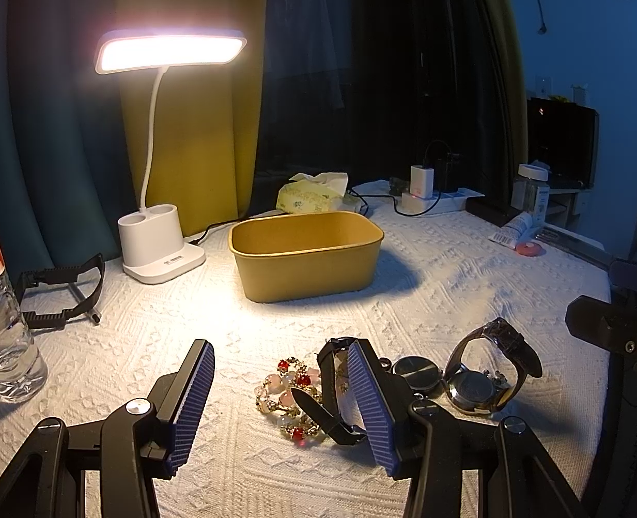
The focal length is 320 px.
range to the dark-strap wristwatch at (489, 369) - 222 mm
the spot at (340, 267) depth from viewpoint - 317 mm
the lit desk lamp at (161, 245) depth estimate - 387 mm
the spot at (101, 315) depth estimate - 281 mm
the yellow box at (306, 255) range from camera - 298 mm
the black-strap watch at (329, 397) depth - 180 mm
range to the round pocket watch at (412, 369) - 222 mm
